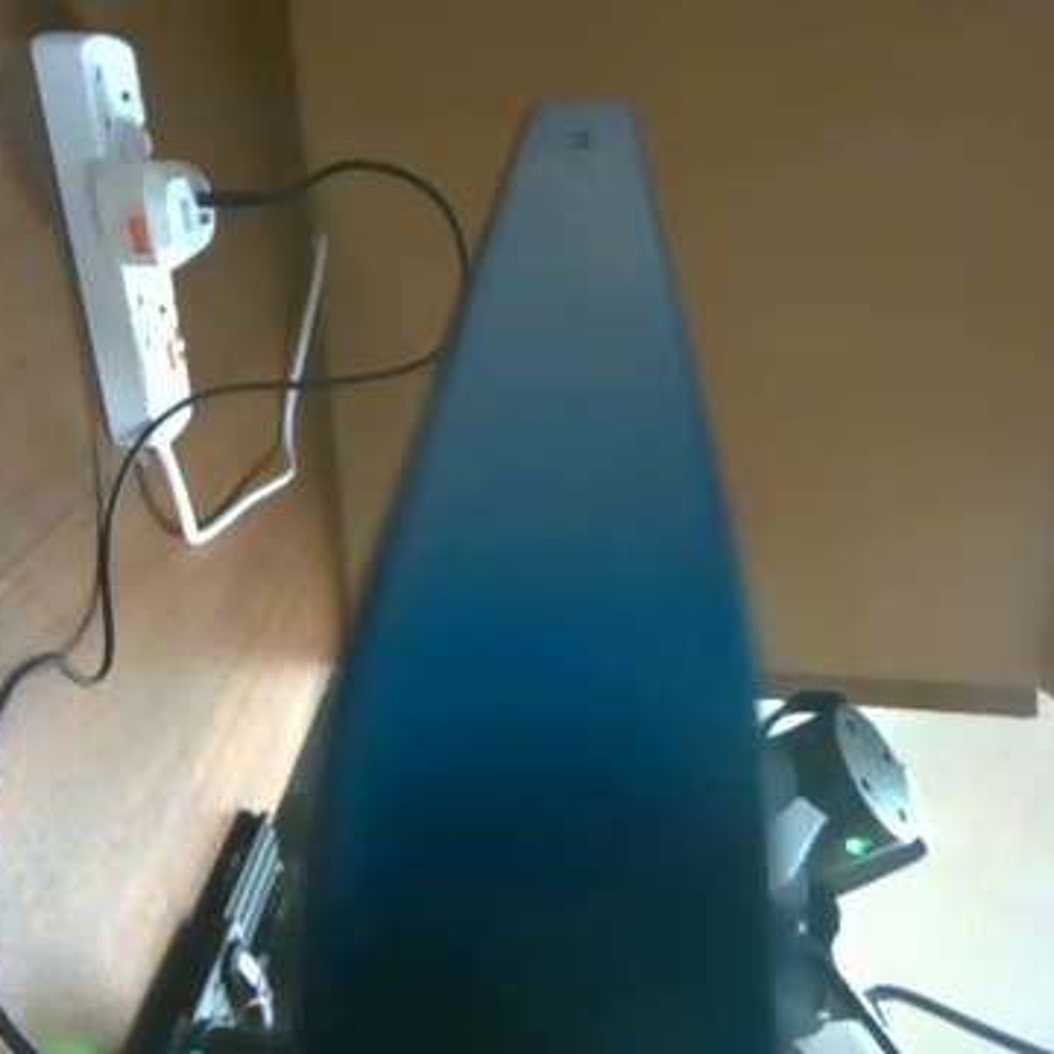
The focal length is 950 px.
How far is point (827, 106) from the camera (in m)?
0.802
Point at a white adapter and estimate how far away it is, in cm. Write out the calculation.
Pixel: (141, 223)
Opposite edges: (72, 241), (213, 212)
Size in the image = sqrt((213 - 72)**2 + (241 - 212)**2) = 144 px
Physical size ~ 6.9 cm
Depth = focal length * physical size / size in the image = 950 * 6.9 / 144 = 45.5 cm
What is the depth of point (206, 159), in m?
0.627
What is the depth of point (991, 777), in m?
3.134
